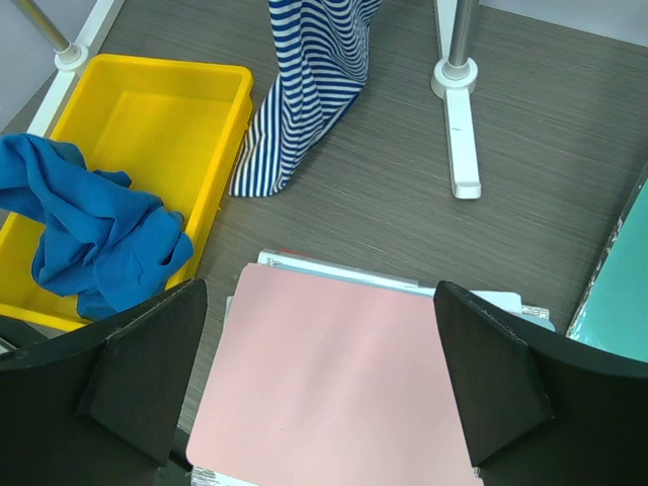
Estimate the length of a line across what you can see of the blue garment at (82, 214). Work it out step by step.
Real span: about 16.0 cm
Edges: (35, 279), (114, 172)
Apparent span = sqrt((114 - 35)^2 + (279 - 172)^2) = 133 px
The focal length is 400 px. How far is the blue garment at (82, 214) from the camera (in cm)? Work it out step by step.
Distance from the camera = focal length * real span / apparent span = 400 * 16.0 / 133 = 48.1 cm
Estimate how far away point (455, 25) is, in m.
0.458
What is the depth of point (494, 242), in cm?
46.5
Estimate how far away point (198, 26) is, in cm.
64.3
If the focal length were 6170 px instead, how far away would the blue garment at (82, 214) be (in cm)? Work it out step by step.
Distance from the camera = focal length * real span / apparent span = 6170 * 16.0 / 133 = 742.3 cm
